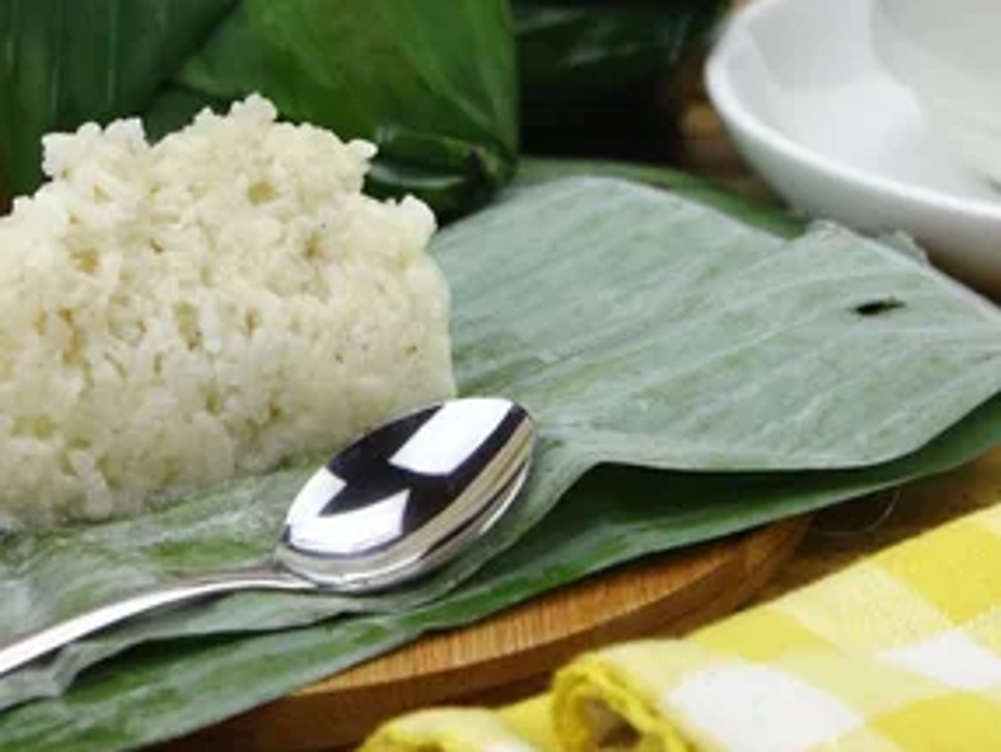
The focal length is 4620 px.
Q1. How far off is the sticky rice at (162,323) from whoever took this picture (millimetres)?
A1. about 723 millimetres

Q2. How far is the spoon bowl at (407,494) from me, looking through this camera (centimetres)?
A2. about 70.3 centimetres

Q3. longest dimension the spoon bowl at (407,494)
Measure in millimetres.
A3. about 44 millimetres

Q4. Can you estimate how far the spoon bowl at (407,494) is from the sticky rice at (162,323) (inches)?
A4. about 2.0 inches

